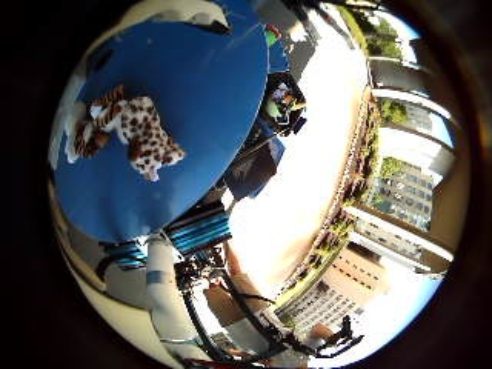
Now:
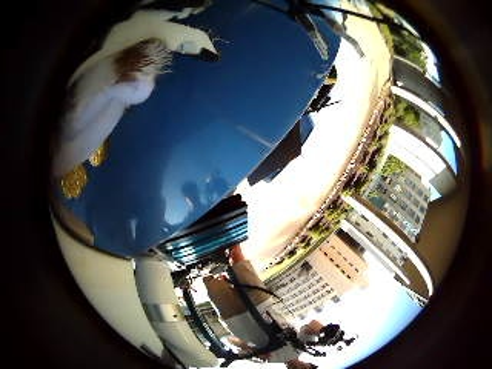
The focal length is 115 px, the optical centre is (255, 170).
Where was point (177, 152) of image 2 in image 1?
[183, 170]
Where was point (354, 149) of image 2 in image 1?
[345, 161]
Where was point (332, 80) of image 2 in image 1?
[301, 105]
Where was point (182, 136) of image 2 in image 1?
[184, 164]
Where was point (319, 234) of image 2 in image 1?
[328, 251]
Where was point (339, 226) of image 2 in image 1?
[348, 239]
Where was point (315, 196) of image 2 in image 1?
[316, 212]
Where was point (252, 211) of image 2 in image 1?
[253, 234]
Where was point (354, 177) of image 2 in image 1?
[352, 187]
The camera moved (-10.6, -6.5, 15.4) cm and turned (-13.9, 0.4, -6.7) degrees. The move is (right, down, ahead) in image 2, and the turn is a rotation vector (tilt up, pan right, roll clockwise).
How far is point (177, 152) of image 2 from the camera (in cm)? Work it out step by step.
In image 1: (183, 170)
Lens distortion: too large to triangulate
Estimated depth ≈ 9.2 cm
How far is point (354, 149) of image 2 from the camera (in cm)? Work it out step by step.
In image 1: (345, 161)
Lens distortion: too large to triangulate
Estimated depth ≈ 273.4 cm
